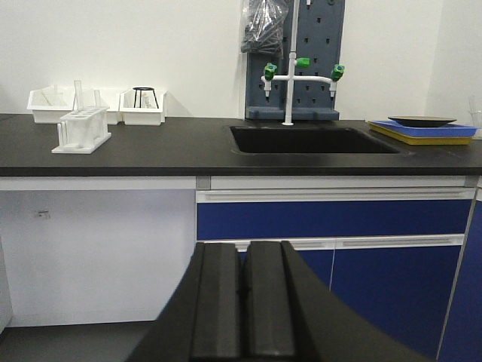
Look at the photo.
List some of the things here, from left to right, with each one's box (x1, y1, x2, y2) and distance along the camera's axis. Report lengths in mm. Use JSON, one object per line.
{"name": "white plastic rack", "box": [52, 106, 111, 154], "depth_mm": 1016}
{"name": "white plastic tray", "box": [119, 90, 166, 126], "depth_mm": 1400}
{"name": "black sink", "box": [230, 127, 398, 154], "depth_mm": 1484}
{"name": "clear plastic bag", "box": [241, 0, 290, 56], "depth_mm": 1494}
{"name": "blue pegboard drying rack", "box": [245, 0, 344, 120], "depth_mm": 1579}
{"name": "white lab faucet", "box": [261, 0, 344, 125], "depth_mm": 1292}
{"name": "yellow plastic tray", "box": [367, 122, 472, 145], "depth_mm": 1271}
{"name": "blue plastic tray", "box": [370, 121, 477, 137], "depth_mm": 1264}
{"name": "black shallow bowl", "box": [388, 116, 456, 127], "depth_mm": 1368}

